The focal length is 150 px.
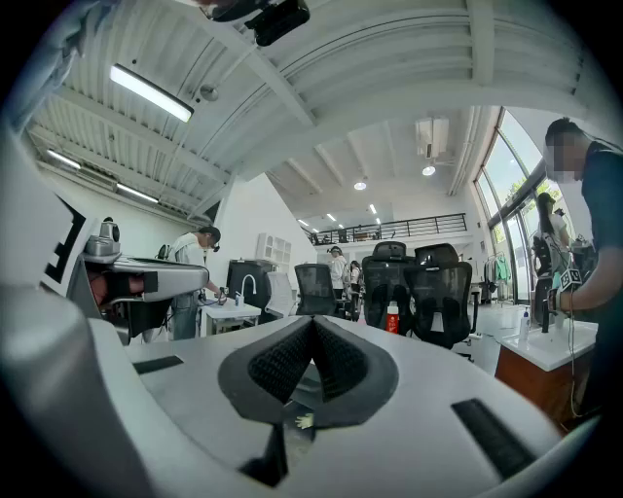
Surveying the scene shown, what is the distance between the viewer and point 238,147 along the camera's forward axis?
6.153ft

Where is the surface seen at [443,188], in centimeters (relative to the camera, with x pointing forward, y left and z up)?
(427.0, -496.2, 220.4)

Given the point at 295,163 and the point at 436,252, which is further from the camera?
the point at 295,163

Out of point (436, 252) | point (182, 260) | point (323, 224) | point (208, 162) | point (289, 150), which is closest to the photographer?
point (436, 252)

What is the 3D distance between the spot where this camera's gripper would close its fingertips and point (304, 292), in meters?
1.60

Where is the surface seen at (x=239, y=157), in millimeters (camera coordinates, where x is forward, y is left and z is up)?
(2077, 1191, 1477)

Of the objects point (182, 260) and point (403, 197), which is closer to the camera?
point (182, 260)

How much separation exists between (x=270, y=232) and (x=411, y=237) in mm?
4963

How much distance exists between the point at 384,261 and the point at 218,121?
2.55 m

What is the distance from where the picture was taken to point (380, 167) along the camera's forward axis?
501.4cm

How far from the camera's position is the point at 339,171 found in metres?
5.79

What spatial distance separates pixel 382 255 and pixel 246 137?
227.7 cm

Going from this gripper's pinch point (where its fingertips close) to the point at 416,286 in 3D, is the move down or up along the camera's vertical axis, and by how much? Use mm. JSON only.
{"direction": "down", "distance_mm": 276}

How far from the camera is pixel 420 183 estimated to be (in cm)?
472.6

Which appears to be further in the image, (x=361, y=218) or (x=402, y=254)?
(x=361, y=218)

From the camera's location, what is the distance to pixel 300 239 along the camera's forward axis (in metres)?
5.16

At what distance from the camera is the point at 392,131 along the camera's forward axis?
346.1 cm

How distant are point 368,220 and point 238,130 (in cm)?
602.5

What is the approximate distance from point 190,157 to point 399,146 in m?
5.62

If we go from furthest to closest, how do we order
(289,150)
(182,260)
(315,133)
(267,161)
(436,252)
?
(267,161)
(289,150)
(315,133)
(182,260)
(436,252)

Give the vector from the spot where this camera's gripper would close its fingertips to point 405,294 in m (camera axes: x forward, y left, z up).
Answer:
(1.009, -0.810, -0.360)

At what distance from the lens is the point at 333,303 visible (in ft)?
4.39

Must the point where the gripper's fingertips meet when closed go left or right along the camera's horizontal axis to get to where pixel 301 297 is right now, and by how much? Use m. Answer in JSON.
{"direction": "left", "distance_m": 0.119}

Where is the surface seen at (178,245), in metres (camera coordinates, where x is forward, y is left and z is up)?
(1.028, 1.164, 0.007)

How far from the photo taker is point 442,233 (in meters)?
4.24

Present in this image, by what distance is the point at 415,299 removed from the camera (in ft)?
3.48

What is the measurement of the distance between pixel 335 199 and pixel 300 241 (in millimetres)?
2959
